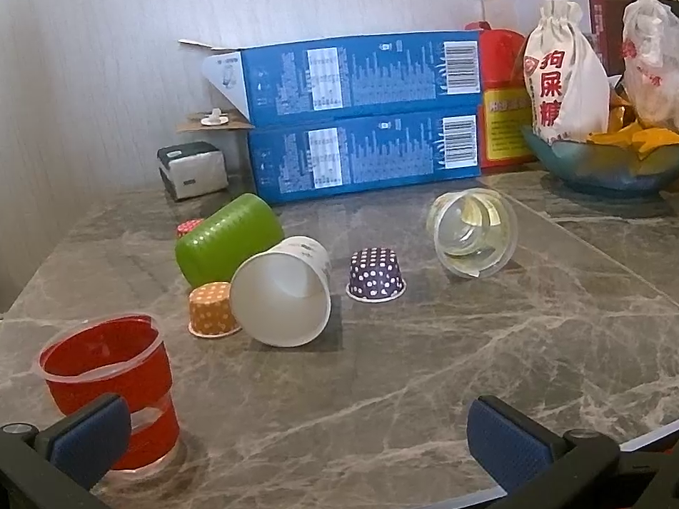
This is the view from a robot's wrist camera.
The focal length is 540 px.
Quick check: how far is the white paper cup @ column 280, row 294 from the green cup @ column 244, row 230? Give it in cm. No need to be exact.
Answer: 11
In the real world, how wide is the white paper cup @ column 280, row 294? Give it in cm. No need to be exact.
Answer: 7
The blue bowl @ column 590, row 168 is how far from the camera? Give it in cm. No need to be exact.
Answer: 54
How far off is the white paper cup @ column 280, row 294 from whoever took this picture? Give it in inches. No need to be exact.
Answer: 15
